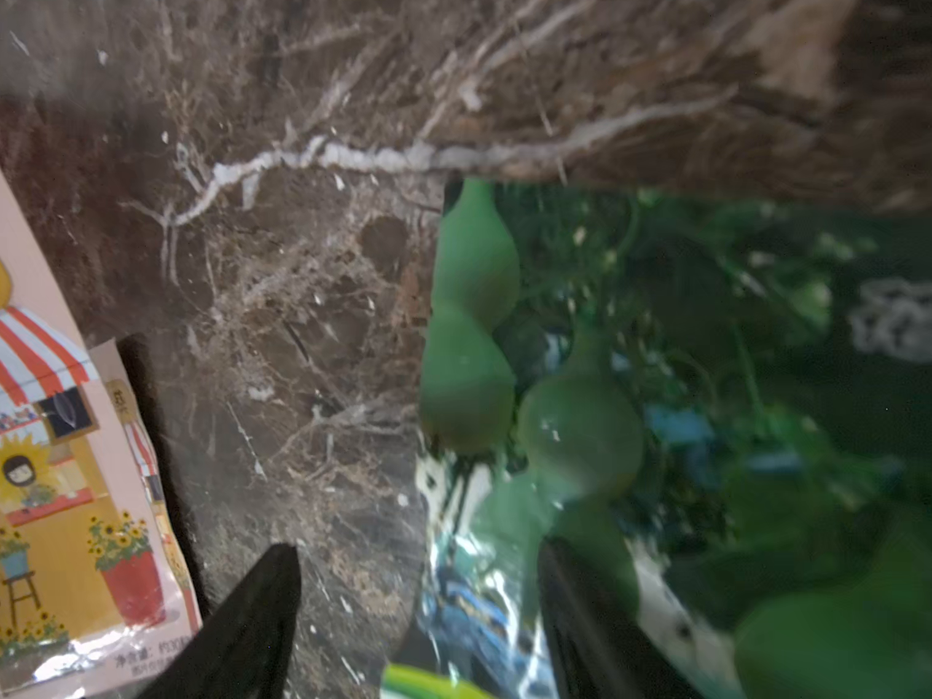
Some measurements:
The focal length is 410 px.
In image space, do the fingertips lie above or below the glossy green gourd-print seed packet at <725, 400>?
below
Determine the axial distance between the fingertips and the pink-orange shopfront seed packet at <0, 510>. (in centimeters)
3.9
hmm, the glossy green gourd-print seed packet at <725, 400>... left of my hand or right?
right
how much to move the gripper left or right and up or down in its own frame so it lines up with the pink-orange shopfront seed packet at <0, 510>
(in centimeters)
14.8 to the left, 3.0 down
